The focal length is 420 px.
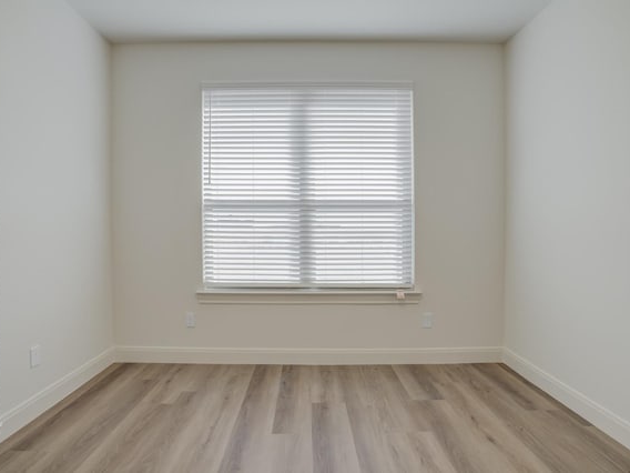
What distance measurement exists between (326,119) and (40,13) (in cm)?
210

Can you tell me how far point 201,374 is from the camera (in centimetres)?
324

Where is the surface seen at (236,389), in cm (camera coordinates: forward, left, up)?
(296, 56, -109)

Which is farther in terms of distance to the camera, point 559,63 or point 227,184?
point 227,184

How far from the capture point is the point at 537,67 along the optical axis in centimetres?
312

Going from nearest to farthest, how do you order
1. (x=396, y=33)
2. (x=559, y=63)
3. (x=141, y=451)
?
(x=141, y=451) → (x=559, y=63) → (x=396, y=33)

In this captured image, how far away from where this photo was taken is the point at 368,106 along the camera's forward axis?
353 centimetres

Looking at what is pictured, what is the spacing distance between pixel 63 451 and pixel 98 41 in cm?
297

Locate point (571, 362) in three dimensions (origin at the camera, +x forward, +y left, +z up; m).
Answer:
(2.73, -1.64, -0.81)

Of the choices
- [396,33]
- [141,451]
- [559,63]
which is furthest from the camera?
[396,33]

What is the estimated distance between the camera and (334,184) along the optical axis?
139 inches

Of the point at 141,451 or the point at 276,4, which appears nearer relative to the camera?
the point at 141,451

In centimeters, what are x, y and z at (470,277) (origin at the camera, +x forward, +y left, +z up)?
(358, -132, -34)

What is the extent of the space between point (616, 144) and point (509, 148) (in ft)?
3.96

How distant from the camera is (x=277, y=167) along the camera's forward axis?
138 inches

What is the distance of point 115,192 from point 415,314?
2755 millimetres

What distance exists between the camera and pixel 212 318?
139 inches

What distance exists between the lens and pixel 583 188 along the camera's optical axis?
103 inches

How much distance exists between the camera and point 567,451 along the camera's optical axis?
2.18 metres

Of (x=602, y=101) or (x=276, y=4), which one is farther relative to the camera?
(x=276, y=4)

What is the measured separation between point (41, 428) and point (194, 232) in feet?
5.61

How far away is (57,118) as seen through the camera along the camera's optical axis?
2764 mm

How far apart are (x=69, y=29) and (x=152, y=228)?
157cm
